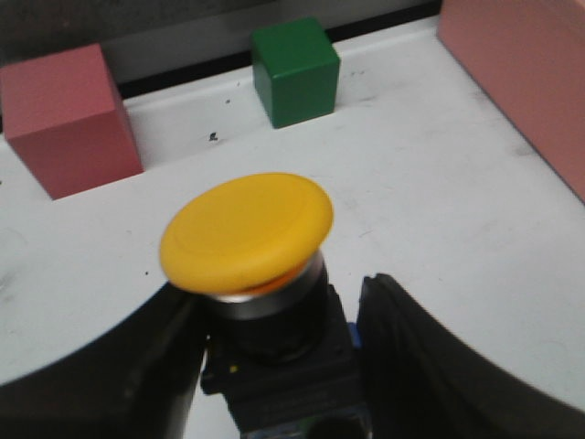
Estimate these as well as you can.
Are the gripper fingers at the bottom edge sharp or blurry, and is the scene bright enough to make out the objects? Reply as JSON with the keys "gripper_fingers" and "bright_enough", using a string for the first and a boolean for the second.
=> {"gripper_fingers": "blurry", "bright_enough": true}
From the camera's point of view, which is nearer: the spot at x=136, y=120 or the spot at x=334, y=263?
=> The spot at x=334, y=263
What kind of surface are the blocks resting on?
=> They are resting on a pale, flat surface with small dark specks and marks.
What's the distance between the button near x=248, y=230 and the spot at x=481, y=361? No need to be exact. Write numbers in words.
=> Five centimetres
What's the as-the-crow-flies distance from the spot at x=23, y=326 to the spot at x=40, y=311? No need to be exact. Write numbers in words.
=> One centimetre
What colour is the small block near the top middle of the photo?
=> Dark green
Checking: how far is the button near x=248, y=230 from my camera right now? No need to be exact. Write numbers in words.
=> Ten centimetres
